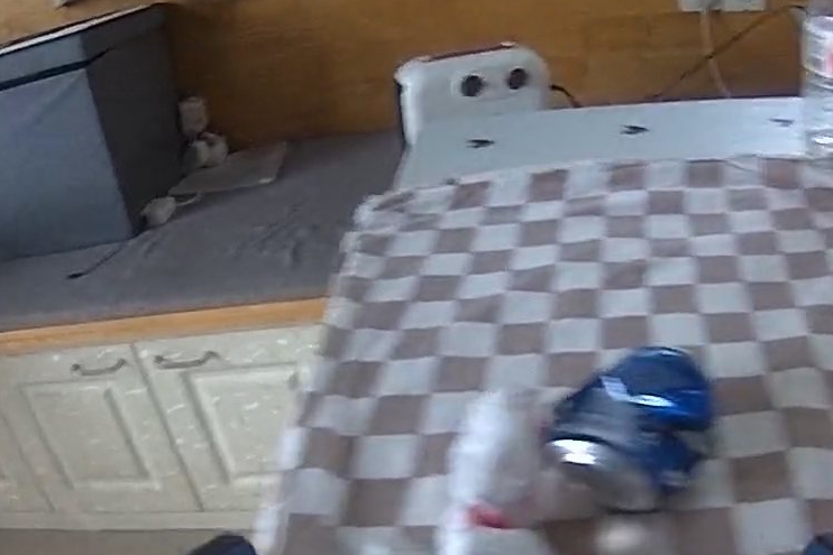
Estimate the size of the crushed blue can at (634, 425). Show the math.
Actual span ~ 7.8 cm
Opposite edges: (596, 375), (683, 488)
Span in the image = sqrt((683 - 596)**2 + (488 - 375)**2) = 143 px
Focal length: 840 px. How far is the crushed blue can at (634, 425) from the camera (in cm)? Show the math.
Distance from the camera = focal length * actual span / span in the image = 840 * 7.8 / 143 = 45.8 cm
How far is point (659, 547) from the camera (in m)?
0.423
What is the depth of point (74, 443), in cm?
130.8
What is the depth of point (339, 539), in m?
0.444
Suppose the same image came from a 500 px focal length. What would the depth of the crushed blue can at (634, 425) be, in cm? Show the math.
Distance from the camera = focal length * actual span / span in the image = 500 * 7.8 / 143 = 27.3 cm
